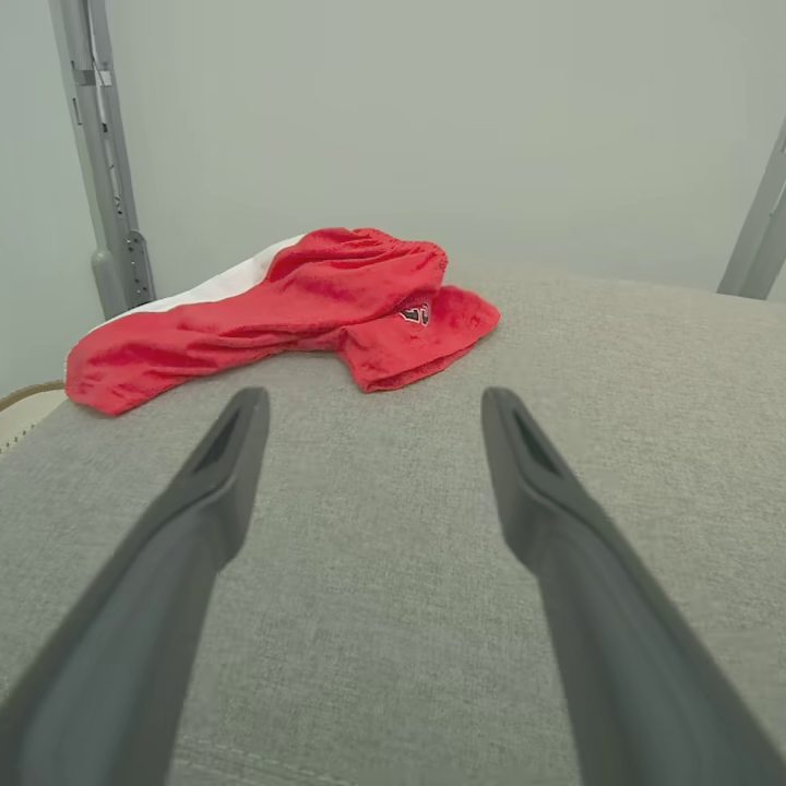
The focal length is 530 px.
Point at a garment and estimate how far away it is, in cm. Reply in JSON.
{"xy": [350, 298], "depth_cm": 36.9}
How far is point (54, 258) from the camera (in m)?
0.739
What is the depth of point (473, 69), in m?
0.715
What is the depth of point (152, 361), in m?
0.341
